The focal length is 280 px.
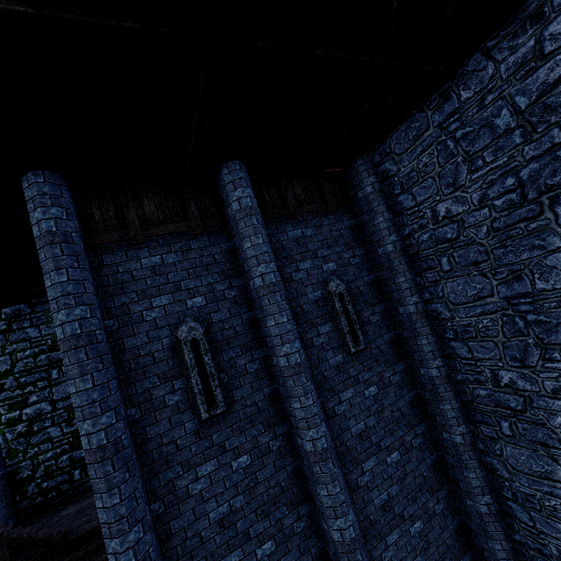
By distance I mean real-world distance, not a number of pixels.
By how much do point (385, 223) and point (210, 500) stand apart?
21.4ft

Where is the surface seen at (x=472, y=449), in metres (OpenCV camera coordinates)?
(4.19, 3.67, 6.11)

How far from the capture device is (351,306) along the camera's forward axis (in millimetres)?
6566

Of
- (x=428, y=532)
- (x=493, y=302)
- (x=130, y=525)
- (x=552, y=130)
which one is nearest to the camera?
(x=130, y=525)

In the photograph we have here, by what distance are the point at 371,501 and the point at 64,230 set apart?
296 inches

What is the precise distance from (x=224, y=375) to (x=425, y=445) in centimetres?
516

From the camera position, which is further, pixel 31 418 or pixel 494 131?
pixel 31 418

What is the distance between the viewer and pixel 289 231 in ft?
21.2

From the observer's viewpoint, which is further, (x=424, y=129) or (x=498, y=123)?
(x=424, y=129)

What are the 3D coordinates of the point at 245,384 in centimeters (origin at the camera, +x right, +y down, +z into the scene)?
(-66, 198, 536)

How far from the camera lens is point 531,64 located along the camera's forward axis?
13.2ft

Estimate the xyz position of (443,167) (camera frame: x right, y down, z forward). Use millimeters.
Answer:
(3150, -2182, 5434)

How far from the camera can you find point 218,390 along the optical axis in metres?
5.05

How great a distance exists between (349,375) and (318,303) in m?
1.73

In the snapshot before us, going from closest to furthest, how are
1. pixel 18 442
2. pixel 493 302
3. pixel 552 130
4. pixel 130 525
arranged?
1. pixel 130 525
2. pixel 552 130
3. pixel 493 302
4. pixel 18 442

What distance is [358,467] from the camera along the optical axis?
19.3 ft

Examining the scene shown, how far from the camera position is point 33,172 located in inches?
158

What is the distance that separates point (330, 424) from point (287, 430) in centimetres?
98

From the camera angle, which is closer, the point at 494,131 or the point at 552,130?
the point at 552,130

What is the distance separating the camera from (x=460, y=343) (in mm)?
5957

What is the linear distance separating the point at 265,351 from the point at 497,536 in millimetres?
6375

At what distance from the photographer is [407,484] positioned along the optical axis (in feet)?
20.5

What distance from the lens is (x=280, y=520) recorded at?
5.09 metres
